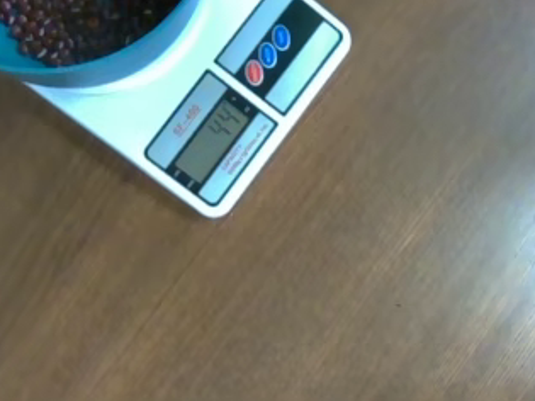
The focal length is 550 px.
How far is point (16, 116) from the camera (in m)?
0.359
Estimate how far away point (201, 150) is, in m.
0.342
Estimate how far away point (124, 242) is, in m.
0.355
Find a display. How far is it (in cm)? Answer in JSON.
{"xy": [214, 138], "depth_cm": 34.4}
